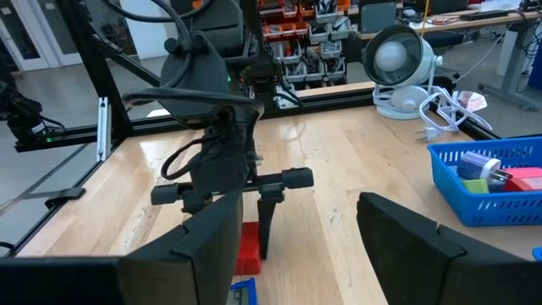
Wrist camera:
Input: pointing at the blue case seen at (501, 208): required horizontal and vertical move
Report lengths in inches.
Output: Right: 9.3 inches, down: 4.1 inches
Input: How much more forward travel do the fingers need to be level with the blue case seen at (501, 208) in inches?
Output: ~6.2 inches
